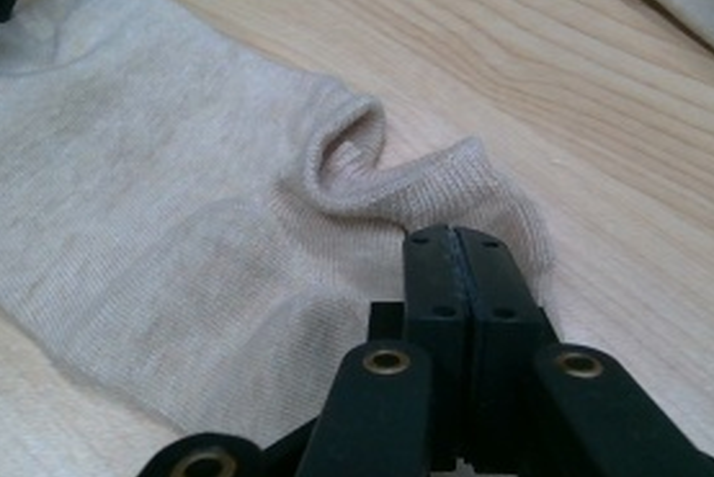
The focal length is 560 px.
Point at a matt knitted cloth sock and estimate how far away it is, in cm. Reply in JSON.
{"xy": [132, 171], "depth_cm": 10.7}
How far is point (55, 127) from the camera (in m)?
0.11
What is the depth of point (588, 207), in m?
0.13
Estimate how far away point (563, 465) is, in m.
0.06
